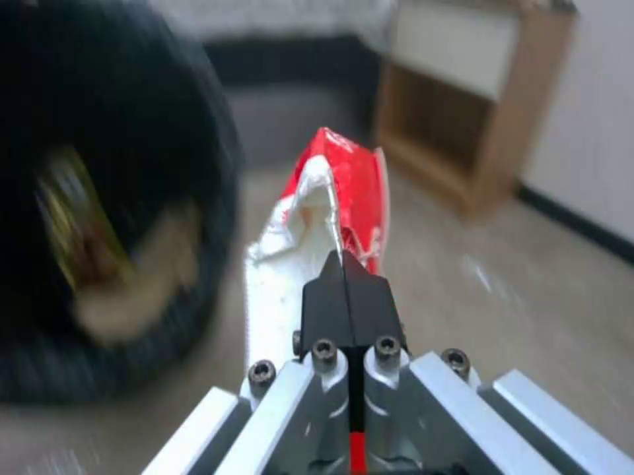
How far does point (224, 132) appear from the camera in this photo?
11.63 inches

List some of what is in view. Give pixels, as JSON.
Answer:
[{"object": "red-and-white packet", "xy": [317, 210]}]

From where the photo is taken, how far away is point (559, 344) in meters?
0.66

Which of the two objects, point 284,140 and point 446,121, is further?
point 446,121

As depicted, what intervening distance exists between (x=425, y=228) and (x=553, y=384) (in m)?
0.41

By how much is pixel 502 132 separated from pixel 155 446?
3.094ft

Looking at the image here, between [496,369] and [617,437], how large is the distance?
183 mm

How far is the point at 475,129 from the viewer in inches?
45.90

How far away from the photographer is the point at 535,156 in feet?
3.46

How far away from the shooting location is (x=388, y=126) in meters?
1.17

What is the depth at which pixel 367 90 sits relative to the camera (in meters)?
1.21

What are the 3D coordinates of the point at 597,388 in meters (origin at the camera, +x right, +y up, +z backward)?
(0.509, -0.211, -0.587)

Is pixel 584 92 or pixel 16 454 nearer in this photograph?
pixel 16 454

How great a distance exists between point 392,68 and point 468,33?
11.10 inches

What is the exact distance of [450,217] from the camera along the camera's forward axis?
0.97m

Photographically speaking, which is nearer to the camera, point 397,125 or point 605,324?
point 605,324

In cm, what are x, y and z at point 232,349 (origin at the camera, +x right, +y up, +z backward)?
(-14.1, -14.6, -54.5)

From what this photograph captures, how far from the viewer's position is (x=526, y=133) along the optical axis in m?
0.97
